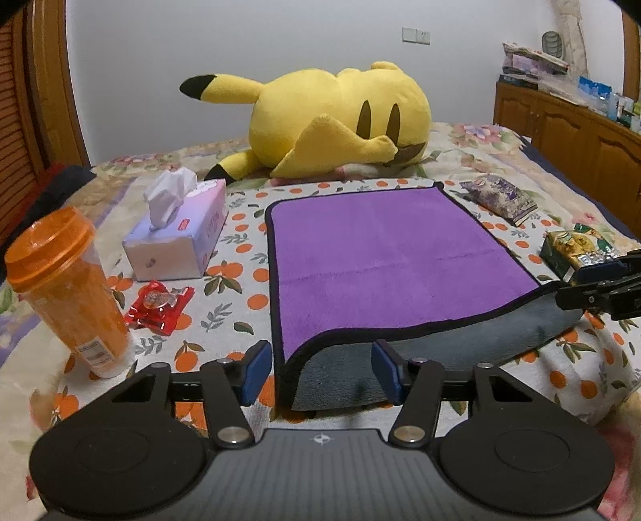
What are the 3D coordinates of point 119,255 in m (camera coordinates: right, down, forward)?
(-0.293, -0.032, 0.355)

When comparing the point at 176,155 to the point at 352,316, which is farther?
the point at 176,155

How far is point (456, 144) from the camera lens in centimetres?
78.6

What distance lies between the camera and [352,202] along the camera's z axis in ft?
1.42

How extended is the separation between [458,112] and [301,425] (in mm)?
1938

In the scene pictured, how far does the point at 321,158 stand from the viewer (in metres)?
0.49

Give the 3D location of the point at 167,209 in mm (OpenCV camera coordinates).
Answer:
(-165, -71, 278)

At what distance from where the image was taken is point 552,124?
1.06 m

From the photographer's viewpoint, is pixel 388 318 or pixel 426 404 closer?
pixel 426 404

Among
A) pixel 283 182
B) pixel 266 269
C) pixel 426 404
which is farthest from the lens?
pixel 283 182

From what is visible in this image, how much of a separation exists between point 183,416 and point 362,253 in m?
0.24

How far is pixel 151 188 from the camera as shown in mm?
249

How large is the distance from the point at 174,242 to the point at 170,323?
0.272ft

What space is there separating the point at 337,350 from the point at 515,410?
0.13 meters

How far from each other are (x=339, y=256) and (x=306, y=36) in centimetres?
147.2

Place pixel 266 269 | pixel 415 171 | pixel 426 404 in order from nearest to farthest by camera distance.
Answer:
pixel 426 404
pixel 266 269
pixel 415 171

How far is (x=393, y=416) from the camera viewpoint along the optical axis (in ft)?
0.61

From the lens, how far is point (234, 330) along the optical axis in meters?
0.25

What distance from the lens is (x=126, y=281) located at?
0.991ft

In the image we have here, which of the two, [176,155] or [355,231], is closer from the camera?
[355,231]

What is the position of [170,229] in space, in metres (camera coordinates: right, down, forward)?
(-0.161, -0.050, 0.282)

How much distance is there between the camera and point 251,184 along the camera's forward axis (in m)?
0.55

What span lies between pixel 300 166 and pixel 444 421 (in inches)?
18.14
